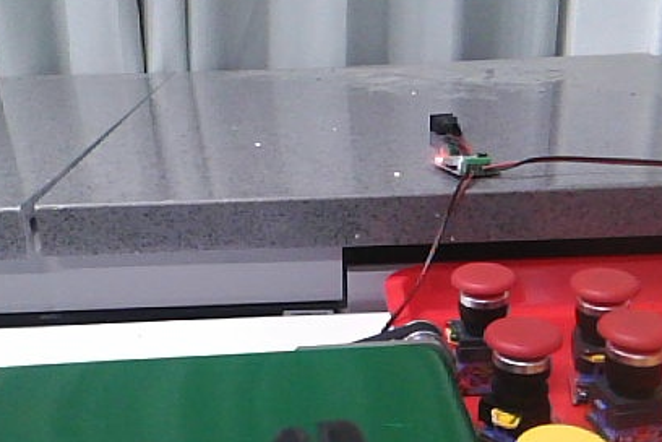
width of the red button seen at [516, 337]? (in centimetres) To grasp the red button seen at [516, 337], the gripper must open about 3.6 centimeters.
